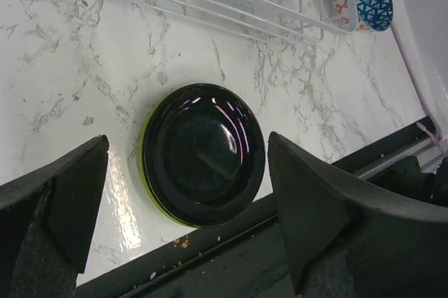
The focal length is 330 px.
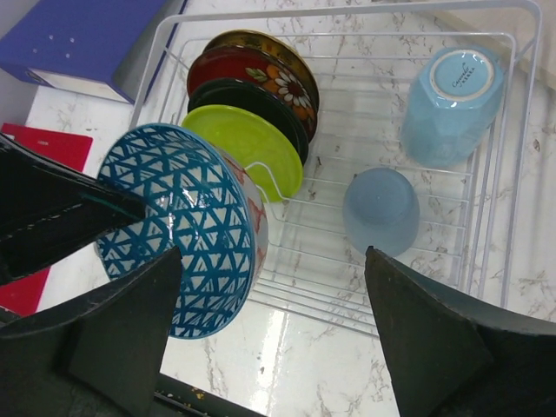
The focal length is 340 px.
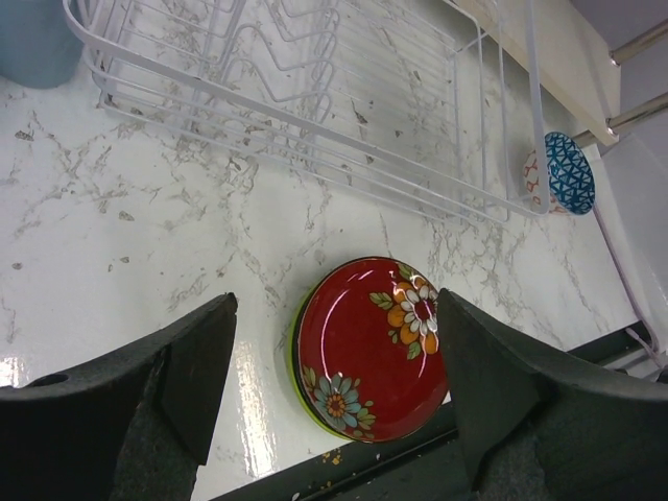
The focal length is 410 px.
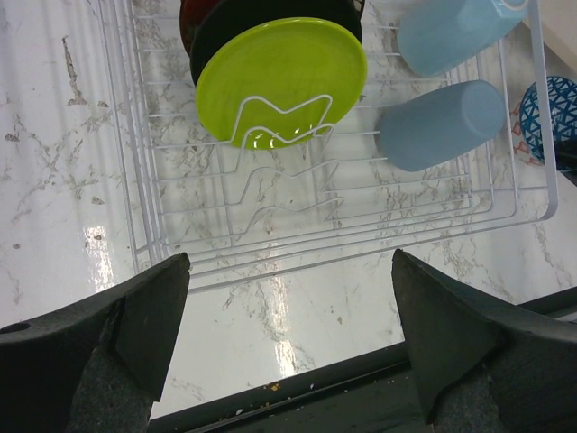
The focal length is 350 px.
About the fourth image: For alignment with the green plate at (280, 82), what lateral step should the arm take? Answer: 8 mm to the left
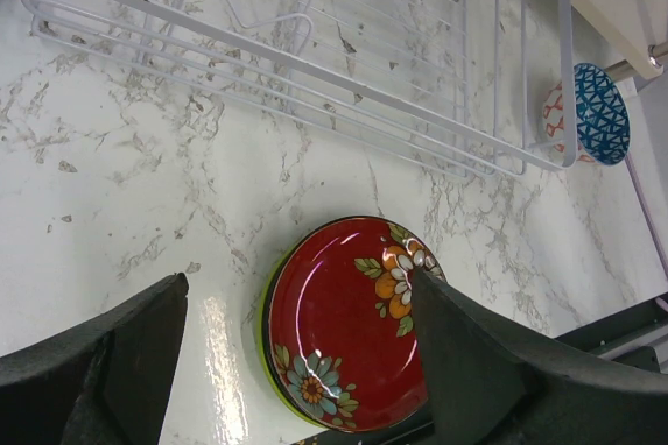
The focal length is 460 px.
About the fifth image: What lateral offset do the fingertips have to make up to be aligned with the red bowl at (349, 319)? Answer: 37 mm to the right
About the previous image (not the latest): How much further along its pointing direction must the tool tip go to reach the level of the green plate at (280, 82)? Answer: ~184 mm
